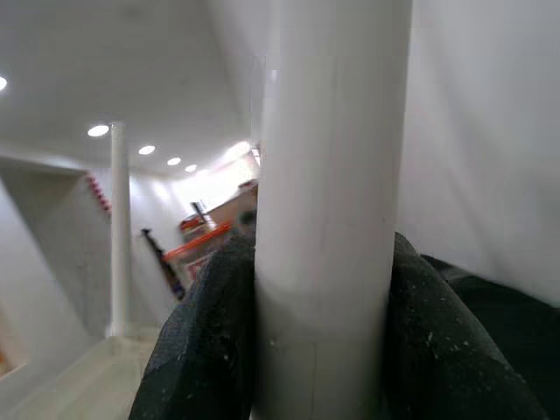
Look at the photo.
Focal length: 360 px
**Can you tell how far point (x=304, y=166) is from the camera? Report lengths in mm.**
approx. 63 mm

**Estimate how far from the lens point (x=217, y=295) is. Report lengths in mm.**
approx. 63 mm

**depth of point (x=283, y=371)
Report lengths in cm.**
approx. 6.9 cm

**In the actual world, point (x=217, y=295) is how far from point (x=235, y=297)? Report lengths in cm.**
approx. 0.3 cm

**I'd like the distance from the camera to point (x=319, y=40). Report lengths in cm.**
approx. 6.3 cm

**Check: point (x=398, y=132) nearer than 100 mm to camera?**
yes

